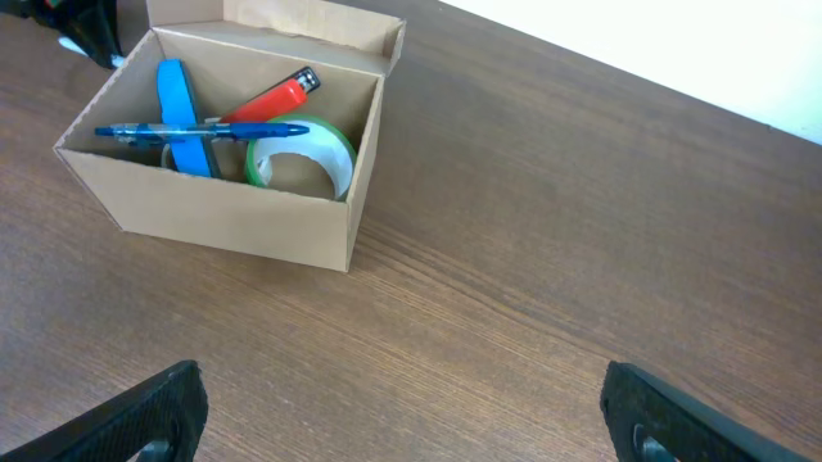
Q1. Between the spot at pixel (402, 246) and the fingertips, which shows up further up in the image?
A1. the spot at pixel (402, 246)

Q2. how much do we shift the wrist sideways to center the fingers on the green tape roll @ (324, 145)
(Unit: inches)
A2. left: 3.0

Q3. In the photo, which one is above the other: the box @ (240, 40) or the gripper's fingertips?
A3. the box @ (240, 40)

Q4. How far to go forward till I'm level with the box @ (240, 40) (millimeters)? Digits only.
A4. 311

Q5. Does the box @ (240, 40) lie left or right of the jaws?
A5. left

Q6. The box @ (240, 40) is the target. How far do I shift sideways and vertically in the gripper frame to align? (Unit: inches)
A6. left: 5.6; up: 2.8

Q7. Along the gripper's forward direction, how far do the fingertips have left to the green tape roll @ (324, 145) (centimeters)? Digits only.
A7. 29.2

